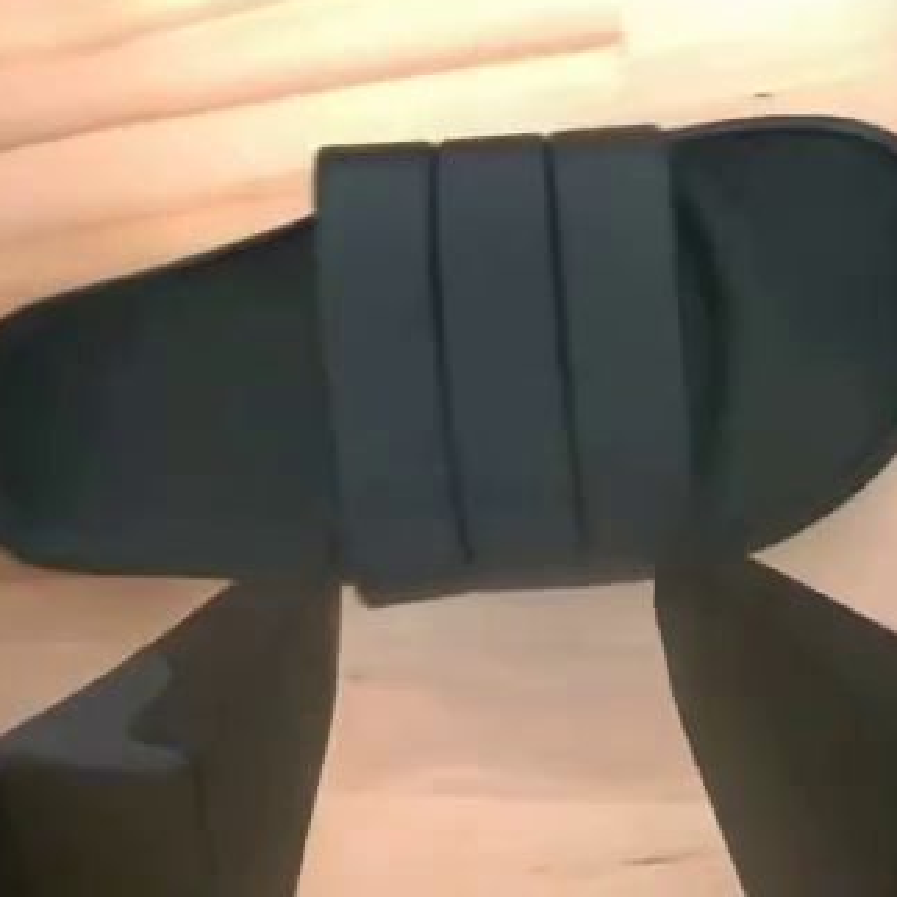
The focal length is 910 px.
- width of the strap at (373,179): 2.4 centimetres
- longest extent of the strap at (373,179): 9.9 centimetres
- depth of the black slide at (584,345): 19.6 centimetres
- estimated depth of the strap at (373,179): 20.0 centimetres
